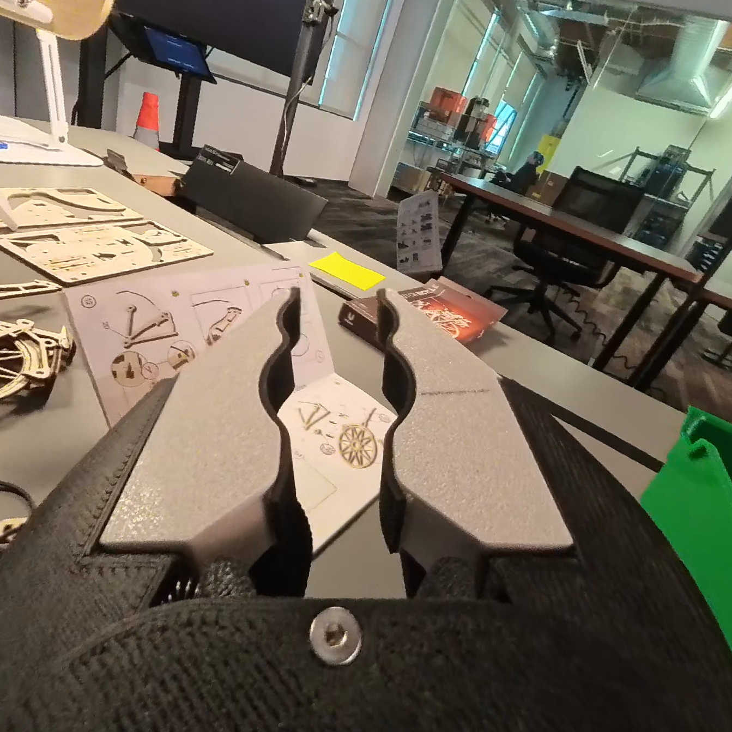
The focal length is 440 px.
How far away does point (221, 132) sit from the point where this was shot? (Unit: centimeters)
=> About 336.6cm
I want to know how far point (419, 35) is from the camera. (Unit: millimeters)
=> About 4520mm
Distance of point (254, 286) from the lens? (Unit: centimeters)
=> About 27.8cm
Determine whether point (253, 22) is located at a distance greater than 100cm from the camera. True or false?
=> True
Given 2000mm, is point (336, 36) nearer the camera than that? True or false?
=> False
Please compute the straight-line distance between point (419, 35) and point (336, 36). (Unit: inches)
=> About 41.3in
